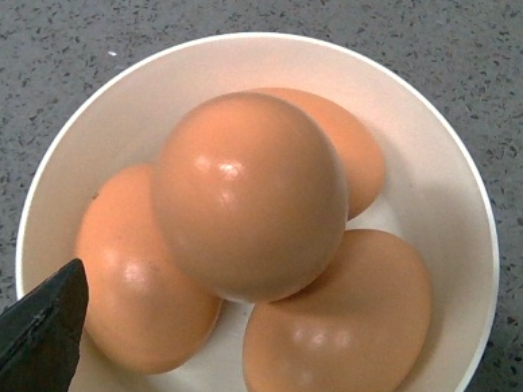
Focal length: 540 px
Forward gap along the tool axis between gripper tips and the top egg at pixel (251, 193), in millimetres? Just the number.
7
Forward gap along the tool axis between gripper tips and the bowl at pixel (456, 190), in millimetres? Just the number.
41
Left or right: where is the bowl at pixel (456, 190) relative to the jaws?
right
